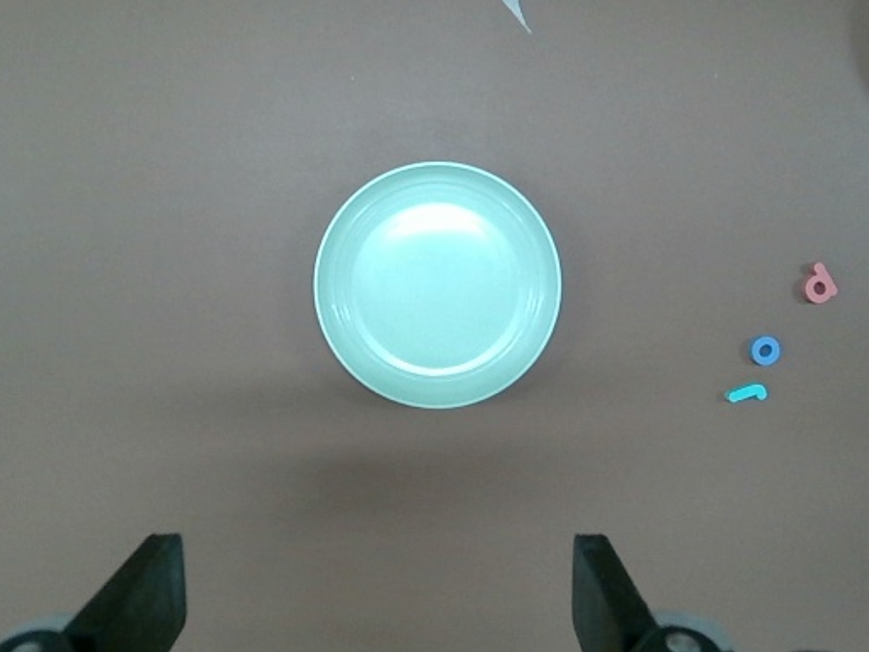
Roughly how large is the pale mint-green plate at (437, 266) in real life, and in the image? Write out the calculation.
Physical span ≈ 19.7 cm
Opposite edges: (437, 162), (437, 407)
Span in the image = 407 - 162 = 245 px
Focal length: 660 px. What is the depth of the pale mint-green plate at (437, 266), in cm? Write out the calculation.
Distance = focal length * physical span / span in the image = 660 * 19.7 / 245 = 53.1 cm
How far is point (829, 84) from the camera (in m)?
0.548
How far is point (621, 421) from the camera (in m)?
0.567
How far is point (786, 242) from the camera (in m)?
0.558
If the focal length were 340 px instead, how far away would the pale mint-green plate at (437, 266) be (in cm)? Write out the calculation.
Distance = focal length * physical span / span in the image = 340 * 19.7 / 245 = 27.3 cm
